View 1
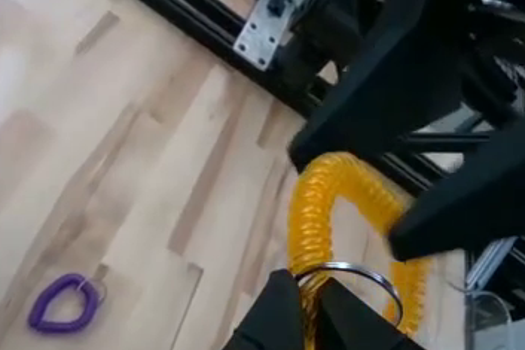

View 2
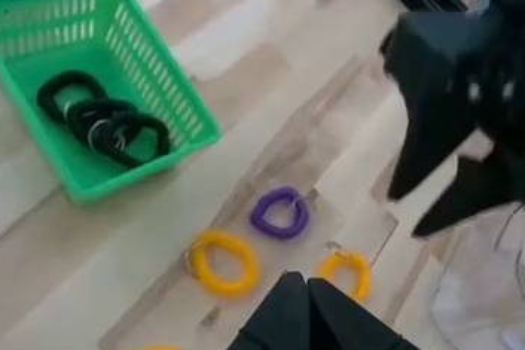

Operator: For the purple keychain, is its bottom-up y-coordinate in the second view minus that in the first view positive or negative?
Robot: Positive.
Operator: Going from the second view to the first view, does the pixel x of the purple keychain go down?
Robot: Yes.
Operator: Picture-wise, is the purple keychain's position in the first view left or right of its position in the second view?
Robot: Left.
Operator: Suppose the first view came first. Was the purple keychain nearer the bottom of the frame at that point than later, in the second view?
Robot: Yes.
